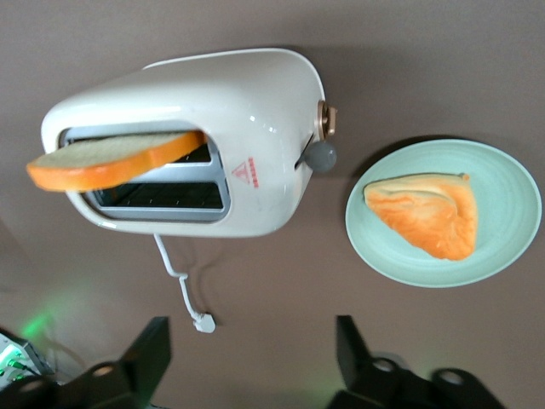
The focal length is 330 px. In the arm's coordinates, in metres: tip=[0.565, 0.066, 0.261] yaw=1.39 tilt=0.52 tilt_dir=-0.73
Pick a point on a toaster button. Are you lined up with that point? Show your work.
Toaster button: pixel (320, 156)
Going straight down, the gripper lands at: (333, 130)
Gap right in the image ≈ 0.007 m, ignoring height (the point only appears left of the landing spot because of the viewpoint)
Gap up in the image ≈ 0.028 m, ignoring height (the point only appears below the landing spot because of the viewpoint)
Image right, in the arm's axes = (cos(yaw), sin(yaw)) = (cos(1.39), sin(1.39)) = (0.180, 0.984)
Image up, in the arm's axes = (-sin(yaw), cos(yaw)) = (-0.984, 0.180)
Move = gap right · image right + gap up · image up = 0.007 · (0.180, 0.984) + 0.028 · (-0.984, 0.180) = (-0.026, 0.012) m
Goal = tip + move = (0.565, 0.066) + (-0.026, 0.012) = (0.539, 0.078) m
Distance to move = √((-0.026)² + 0.012²) = 0.029 m
Lined up (within 0.02 m)? 0.029 ≥ 0.02, so no
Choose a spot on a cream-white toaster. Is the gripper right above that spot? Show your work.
Cream-white toaster: pixel (255, 102)
Going straight down, the gripper lands at: (333, 130)
Gap right in the image ≈ -0.036 m
Gap up in the image ≈ 0.069 m
Image right, in the arm's axes = (cos(yaw), sin(yaw)) = (cos(1.39), sin(1.39)) = (0.180, 0.984)
Image up, in the arm's axes = (-sin(yaw), cos(yaw)) = (-0.984, 0.180)
Move = gap right · image right + gap up · image up = -0.036 · (0.180, 0.984) + 0.069 · (-0.984, 0.180) = (-0.074, -0.023) m
Goal = tip + move = (0.565, 0.066) + (-0.074, -0.023) = (0.491, 0.043) m
Distance to move = √((-0.074)² + (-0.023)²) = 0.077 m
Lined up (within 0.02 m)? 0.077 ≥ 0.02, so no
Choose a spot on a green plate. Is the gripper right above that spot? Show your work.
Green plate: pixel (502, 187)
Going straight down, the gripper lands at: (333, 130)
Gap right in the image ≈ 0.184 m
Gap up in the image ≈ -0.046 m
Image right, in the arm's axes = (cos(yaw), sin(yaw)) = (cos(1.39), sin(1.39)) = (0.180, 0.984)
Image up, in the arm's axes = (-sin(yaw), cos(yaw)) = (-0.984, 0.180)
Move = gap right · image right + gap up · image up = 0.184 · (0.180, 0.984) + (-0.046) · (-0.984, 0.180) = (0.078, 0.173) m
Goal = tip + move = (0.565, 0.066) + (0.078, 0.173) = (0.643, 0.239) m
Distance to move = √(0.078² + 0.173²) = 0.190 m
Lined up (within 0.02 m)? 0.190 ≥ 0.02, so no
